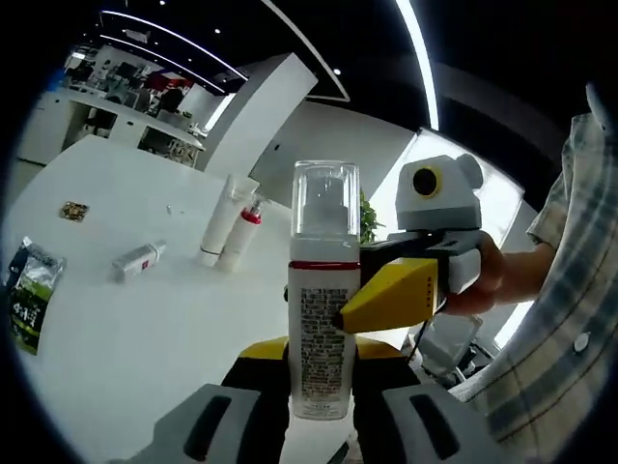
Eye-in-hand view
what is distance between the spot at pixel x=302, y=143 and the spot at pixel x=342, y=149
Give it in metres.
0.731 m
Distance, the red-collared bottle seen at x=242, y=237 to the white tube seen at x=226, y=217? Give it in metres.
0.055 m
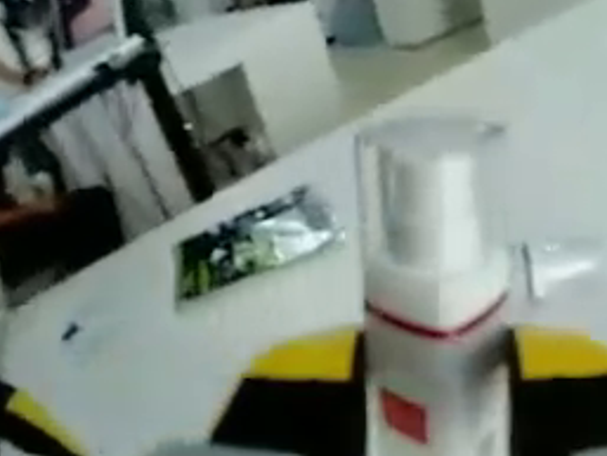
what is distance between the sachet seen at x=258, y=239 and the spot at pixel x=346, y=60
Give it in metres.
3.782 m
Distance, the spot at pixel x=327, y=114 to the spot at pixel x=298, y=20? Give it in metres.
0.429 m
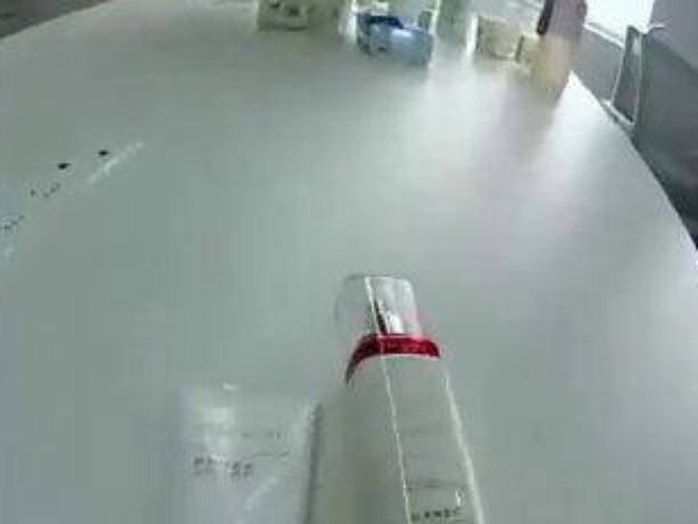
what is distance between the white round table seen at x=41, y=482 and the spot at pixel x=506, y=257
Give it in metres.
0.308 m
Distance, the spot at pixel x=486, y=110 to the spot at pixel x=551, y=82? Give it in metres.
0.354 m
